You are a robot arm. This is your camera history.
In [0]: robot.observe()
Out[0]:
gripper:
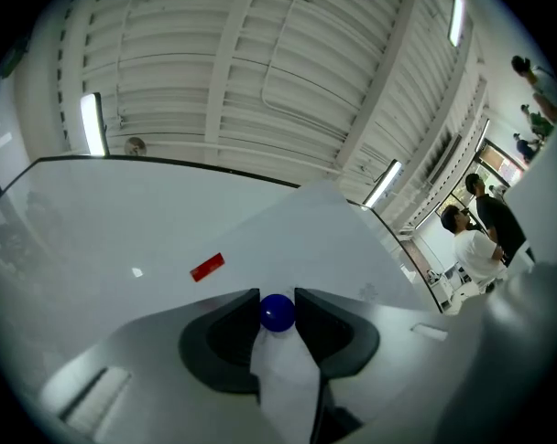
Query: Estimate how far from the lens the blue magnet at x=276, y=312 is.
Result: About 9cm.
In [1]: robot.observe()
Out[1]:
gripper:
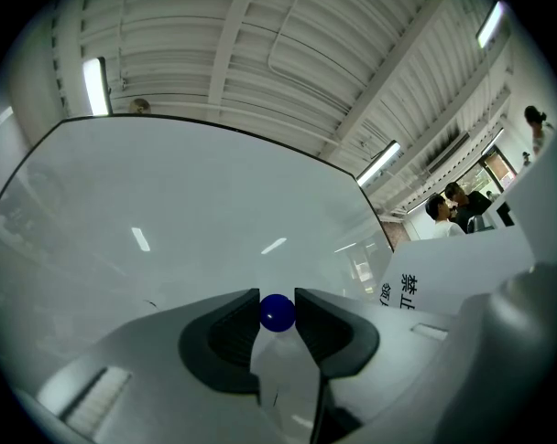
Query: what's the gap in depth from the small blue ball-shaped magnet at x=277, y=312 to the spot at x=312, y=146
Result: About 165cm.
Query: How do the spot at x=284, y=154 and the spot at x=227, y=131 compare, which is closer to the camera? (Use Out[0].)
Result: It looks like the spot at x=227, y=131 is nearer.
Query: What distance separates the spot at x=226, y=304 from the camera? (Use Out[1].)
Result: Its depth is about 6cm.
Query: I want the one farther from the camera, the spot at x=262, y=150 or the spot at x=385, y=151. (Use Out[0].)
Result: The spot at x=385, y=151.
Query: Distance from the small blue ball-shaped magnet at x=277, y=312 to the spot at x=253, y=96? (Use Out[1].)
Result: Looks like 170cm.
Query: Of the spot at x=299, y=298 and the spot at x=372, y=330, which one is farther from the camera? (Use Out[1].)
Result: The spot at x=299, y=298 is farther.
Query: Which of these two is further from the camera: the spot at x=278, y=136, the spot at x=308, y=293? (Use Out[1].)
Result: the spot at x=278, y=136
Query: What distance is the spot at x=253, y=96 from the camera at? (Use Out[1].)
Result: It's about 109cm away.
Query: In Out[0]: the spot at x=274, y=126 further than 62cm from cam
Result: yep
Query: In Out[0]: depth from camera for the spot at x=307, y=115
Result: 121cm, roughly.
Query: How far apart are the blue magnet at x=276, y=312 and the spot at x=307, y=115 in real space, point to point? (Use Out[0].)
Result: Best guess: 166cm.
